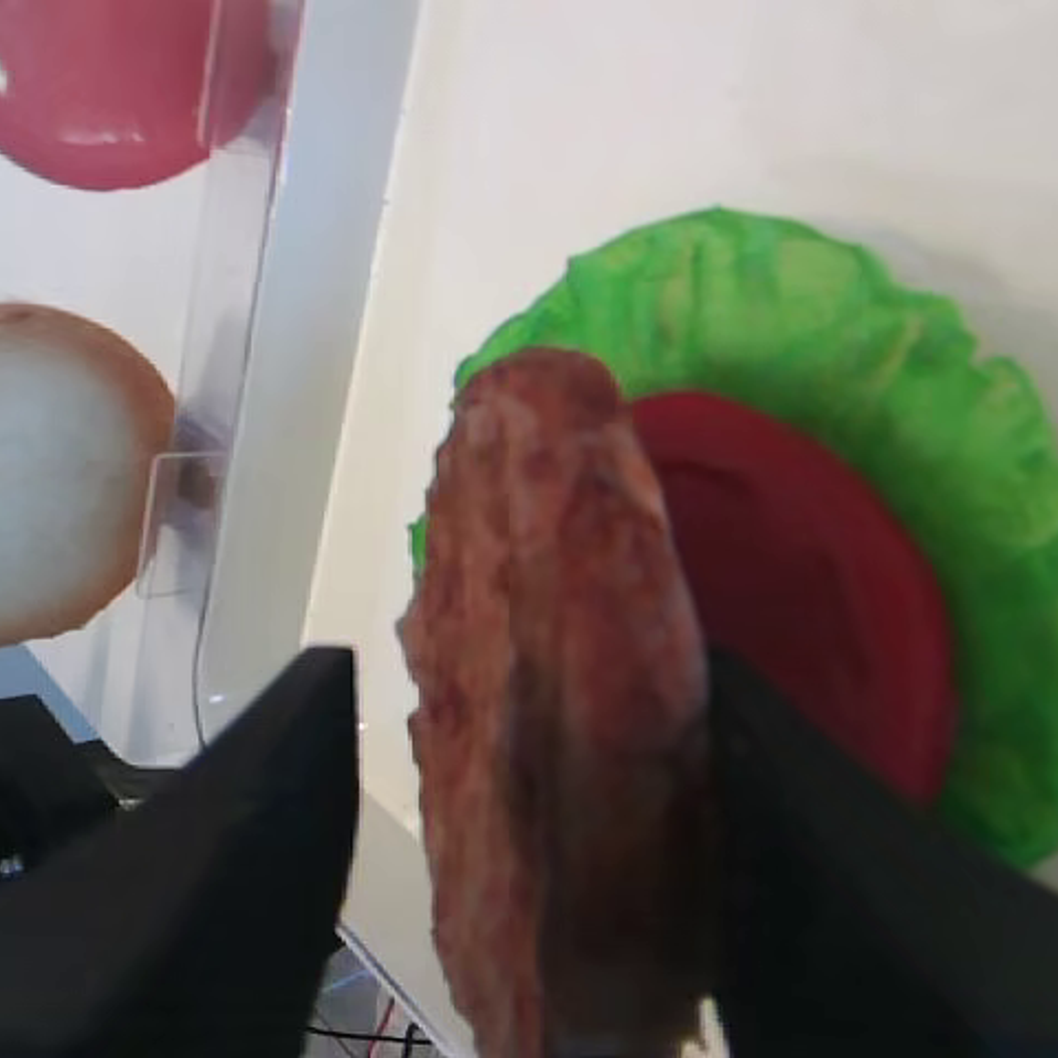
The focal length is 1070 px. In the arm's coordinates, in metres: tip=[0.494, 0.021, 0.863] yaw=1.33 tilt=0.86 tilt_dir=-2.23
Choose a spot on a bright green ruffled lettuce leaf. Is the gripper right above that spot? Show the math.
Bright green ruffled lettuce leaf: pixel (770, 314)
Going straight down, the gripper lands at: (843, 635)
Offset right in the picture ≈ 0.000 m
Offset up in the picture ≈ 0.049 m
Picture right, in the arm's axes = (cos(yaw), sin(yaw)) = (cos(1.33), sin(1.33)) = (0.238, 0.971)
Picture up, in the arm's axes = (-sin(yaw), cos(yaw)) = (-0.971, 0.238)
Move = offset right × picture right + offset up × picture up = 0.000 × (0.238, 0.971) + 0.049 × (-0.971, 0.238) = (-0.048, 0.012) m
Target = tip + move = (0.494, 0.021) + (-0.048, 0.012) = (0.446, 0.033) m
Length of the move = √((-0.048)² + 0.012²) = 0.049 m
Lined up (within 0.02 m)? 0.049 ≥ 0.02, so no
